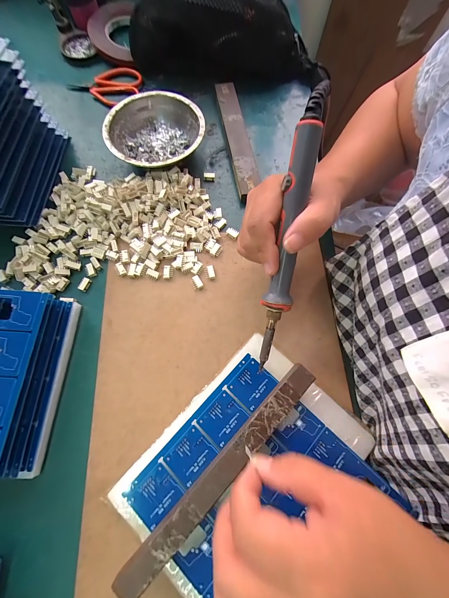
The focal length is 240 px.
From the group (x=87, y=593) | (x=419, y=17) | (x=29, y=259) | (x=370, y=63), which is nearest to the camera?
(x=87, y=593)

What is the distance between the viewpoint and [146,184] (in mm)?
302

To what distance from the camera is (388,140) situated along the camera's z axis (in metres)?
0.24

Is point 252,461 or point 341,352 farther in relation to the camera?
point 341,352

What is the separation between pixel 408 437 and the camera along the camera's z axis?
0.18 m

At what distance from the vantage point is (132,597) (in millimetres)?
173

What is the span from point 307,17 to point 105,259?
62.8cm

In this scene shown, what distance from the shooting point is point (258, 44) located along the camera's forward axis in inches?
13.84

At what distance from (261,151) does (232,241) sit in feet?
0.52

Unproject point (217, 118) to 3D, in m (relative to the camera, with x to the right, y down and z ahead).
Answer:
(-0.010, -0.275, 0.364)

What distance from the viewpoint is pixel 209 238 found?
0.988ft

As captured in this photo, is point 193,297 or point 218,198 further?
point 218,198

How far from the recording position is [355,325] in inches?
8.57

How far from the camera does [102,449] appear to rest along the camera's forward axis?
23.4 cm

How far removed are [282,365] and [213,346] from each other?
0.250ft

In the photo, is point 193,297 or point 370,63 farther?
point 370,63

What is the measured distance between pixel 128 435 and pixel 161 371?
67mm

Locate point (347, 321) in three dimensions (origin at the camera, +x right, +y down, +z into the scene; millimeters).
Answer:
(130, 24, 252)

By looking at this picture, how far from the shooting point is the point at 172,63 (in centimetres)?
36.9

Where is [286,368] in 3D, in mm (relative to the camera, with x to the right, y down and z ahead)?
(63, 71, 244)

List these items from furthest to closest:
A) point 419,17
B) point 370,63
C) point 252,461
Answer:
point 370,63 → point 419,17 → point 252,461

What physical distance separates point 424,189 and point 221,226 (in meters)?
0.20

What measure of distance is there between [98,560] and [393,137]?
0.48 metres
